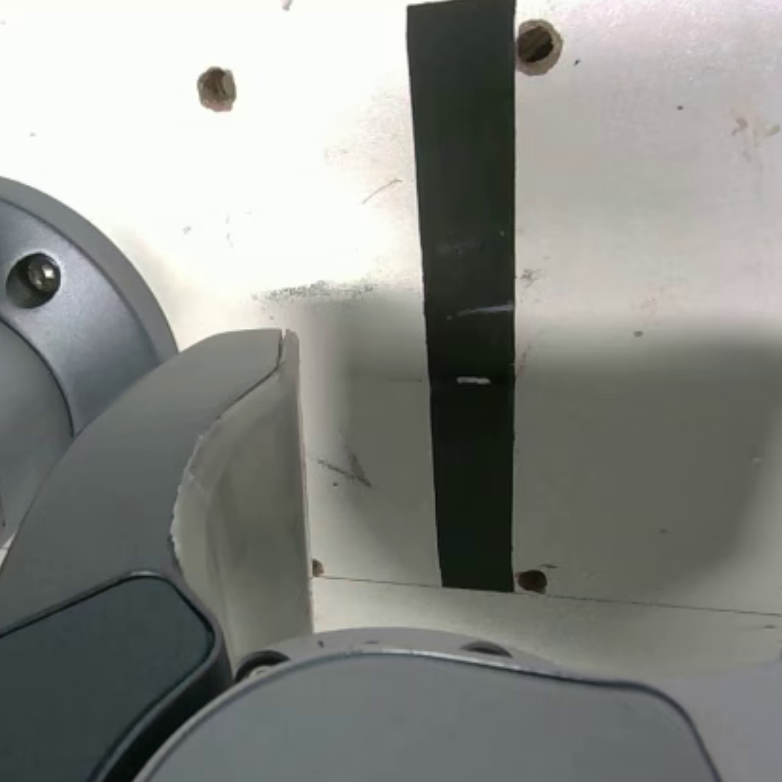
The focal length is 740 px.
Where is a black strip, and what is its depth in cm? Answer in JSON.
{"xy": [468, 292], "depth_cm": 16.5}
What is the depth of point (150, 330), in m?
0.183
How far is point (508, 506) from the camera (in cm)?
19.3
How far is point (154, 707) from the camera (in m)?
0.063
